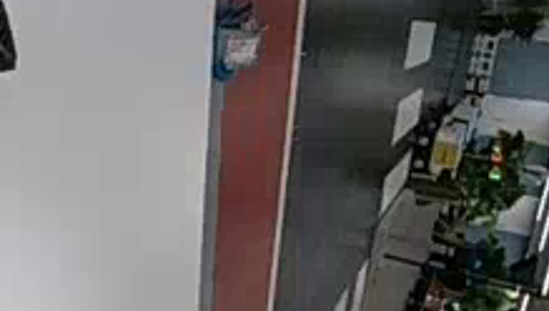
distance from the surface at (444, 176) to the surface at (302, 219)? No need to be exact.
As the crow flies, the surface at (444, 176) to the surface at (302, 219) is 18 feet.
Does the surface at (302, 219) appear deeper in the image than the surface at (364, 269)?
No.
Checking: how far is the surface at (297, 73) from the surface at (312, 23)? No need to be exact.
The 3D distance between the surface at (297, 73) and the surface at (312, 23) comes to 1 foot.
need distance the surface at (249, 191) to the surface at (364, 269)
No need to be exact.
The 3D distance between the surface at (249, 191) and the surface at (364, 269) comes to 12 feet.
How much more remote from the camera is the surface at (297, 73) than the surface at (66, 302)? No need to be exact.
The surface at (297, 73) is farther from the camera than the surface at (66, 302) by 9 feet.
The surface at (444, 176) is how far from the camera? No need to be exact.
Relative to the camera, the surface at (444, 176) sits at a depth of 29 feet.
